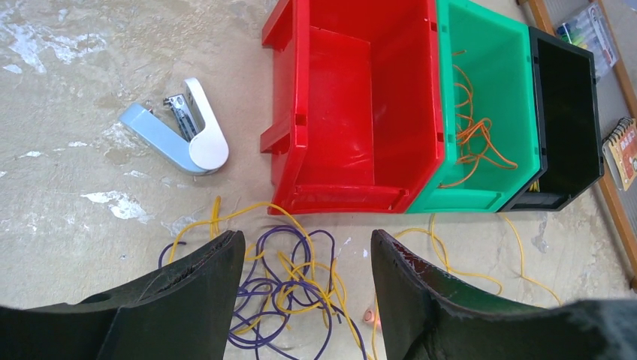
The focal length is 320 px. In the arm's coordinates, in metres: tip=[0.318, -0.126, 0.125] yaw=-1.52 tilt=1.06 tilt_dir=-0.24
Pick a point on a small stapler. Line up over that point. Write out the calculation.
Small stapler: pixel (195, 150)
Spot straight below the gripper: (246, 236)
Gap right in the picture ~ -0.043 m
Gap up in the picture ~ 0.055 m
Picture right, in the arm's axes = (cos(yaw), sin(yaw)) = (cos(-1.52), sin(-1.52)) = (0.051, -0.999)
Picture up, in the arm's axes = (-sin(yaw), cos(yaw)) = (0.999, 0.051)
Move = gap right * picture right + gap up * picture up = -0.043 * (0.051, -0.999) + 0.055 * (0.999, 0.051) = (0.053, 0.046) m
Goal = tip + move = (0.318, -0.126) + (0.053, 0.046) = (0.371, -0.080) m
Length of the move = sqrt(0.053**2 + 0.046**2) = 0.070 m
Lined up before the move (within 0.02 m)? 0.070 >= 0.02, so no
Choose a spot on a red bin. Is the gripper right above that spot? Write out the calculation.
Red bin: pixel (352, 140)
Spot straight below the gripper: (246, 236)
Gap right in the picture ~ 0.094 m
Gap up in the picture ~ 0.087 m
Picture right, in the arm's axes = (cos(yaw), sin(yaw)) = (cos(-1.52), sin(-1.52)) = (0.051, -0.999)
Picture up, in the arm's axes = (-sin(yaw), cos(yaw)) = (0.999, 0.051)
Move = gap right * picture right + gap up * picture up = 0.094 * (0.051, -0.999) + 0.087 * (0.999, 0.051) = (0.092, -0.089) m
Goal = tip + move = (0.318, -0.126) + (0.092, -0.089) = (0.410, -0.215) m
Length of the move = sqrt(0.092**2 + (-0.089)**2) = 0.128 m
Lined up (within 0.02 m)? 0.128 >= 0.02, so no
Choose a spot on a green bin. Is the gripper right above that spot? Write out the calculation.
Green bin: pixel (481, 33)
Spot straight below the gripper: (246, 236)
Gap right in the picture ~ 0.197 m
Gap up in the picture ~ 0.189 m
Picture right, in the arm's axes = (cos(yaw), sin(yaw)) = (cos(-1.52), sin(-1.52)) = (0.051, -0.999)
Picture up, in the arm's axes = (-sin(yaw), cos(yaw)) = (0.999, 0.051)
Move = gap right * picture right + gap up * picture up = 0.197 * (0.051, -0.999) + 0.189 * (0.999, 0.051) = (0.199, -0.187) m
Goal = tip + move = (0.318, -0.126) + (0.199, -0.187) = (0.517, -0.313) m
Length of the move = sqrt(0.199**2 + (-0.187)**2) = 0.273 m
Lined up (within 0.02 m)? 0.273 >= 0.02, so no
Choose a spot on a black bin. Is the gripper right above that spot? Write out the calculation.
Black bin: pixel (572, 170)
Spot straight below the gripper: (246, 236)
Gap right in the picture ~ 0.361 m
Gap up in the picture ~ 0.075 m
Picture right, in the arm's axes = (cos(yaw), sin(yaw)) = (cos(-1.52), sin(-1.52)) = (0.051, -0.999)
Picture up, in the arm's axes = (-sin(yaw), cos(yaw)) = (0.999, 0.051)
Move = gap right * picture right + gap up * picture up = 0.361 * (0.051, -0.999) + 0.075 * (0.999, 0.051) = (0.093, -0.357) m
Goal = tip + move = (0.318, -0.126) + (0.093, -0.357) = (0.411, -0.483) m
Length of the move = sqrt(0.093**2 + (-0.357)**2) = 0.369 m
Lined up (within 0.02 m)? 0.369 >= 0.02, so no
